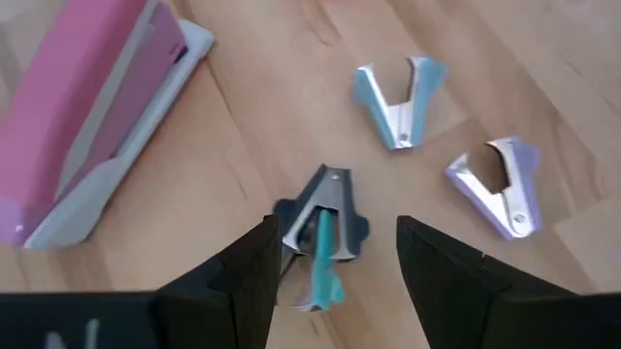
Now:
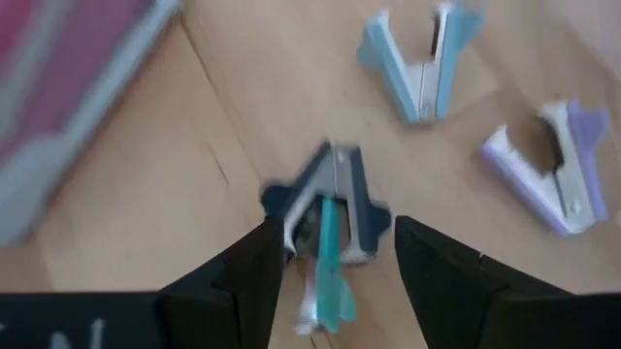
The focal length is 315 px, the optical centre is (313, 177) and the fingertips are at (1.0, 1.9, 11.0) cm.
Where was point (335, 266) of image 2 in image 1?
[327, 261]
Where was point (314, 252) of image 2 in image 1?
[313, 251]
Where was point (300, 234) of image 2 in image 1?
[302, 237]
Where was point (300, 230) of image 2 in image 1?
[302, 234]
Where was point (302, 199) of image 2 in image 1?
[304, 210]
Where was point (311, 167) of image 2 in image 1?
[312, 184]
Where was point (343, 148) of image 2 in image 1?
[337, 169]
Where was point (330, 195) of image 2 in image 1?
[325, 206]
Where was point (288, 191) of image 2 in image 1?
[294, 204]
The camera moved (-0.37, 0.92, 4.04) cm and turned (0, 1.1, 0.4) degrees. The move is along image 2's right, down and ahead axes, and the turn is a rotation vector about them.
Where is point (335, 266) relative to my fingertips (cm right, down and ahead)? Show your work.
Same point in image 1: (327, 261)
Lens distortion: small
With the camera's turn undone = (327, 261) rotated by (0, -1.1, -0.4) degrees = (322, 261)
Parallax in x = 322 − 335 = -13 px
Pixels from centre = 322 − 313 = 9 px
Depth = (focal length × move right − pixels from centre × move ahead) ÷ parallax = (315 × (-0.37) − 9 × 4.04) ÷ (-13) = (-116.55 − 36.36) ÷ (-13) = -152.91 ÷ (-13) = 11.8 cm
Right of the camera = (x − centre x) × depth ÷ focal length = (335 − 313) × 11.8 ÷ 315 = 0.8 cm
Down from the camera = (y − centre y) × depth ÷ focal length = (266 − 177) × 11.8 ÷ 315 = 3.3 cm
From the fingertips = (right, down, depth) − fingertips = (0.8, 3.3, 11.8) − (1.0, 1.9, 11.0) = (-0.2, 1.4, 0.8) cm
Is that point where the fingertips would close? maybe
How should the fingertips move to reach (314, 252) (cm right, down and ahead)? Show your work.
Same point in image 1: (313, 251)
Lens distortion: small
With the camera's turn undone = (313, 251) rotated by (0, -1.1, -0.4) degrees = (307, 251)
Parallax in x = 307 − 314 = -7 px, too small to triangulate
Depth ≈ 12.6 cm
Right of the camera = (x − centre x) × depth ÷ focal length = (314 − 313) × 12.6 ÷ 315 = 0.0 cm
Down from the camera = (y − centre y) × depth ÷ focal length = (252 − 177) × 12.6 ÷ 315 = 3.0 cm
From the fingertips = (right, down, depth) − fingertips = (0.0, 3.0, 12.6) − (1.0, 1.9, 11.0) = (-1.0, 1.1, 1.6) cm
Is that point where the fingertips would close? maybe
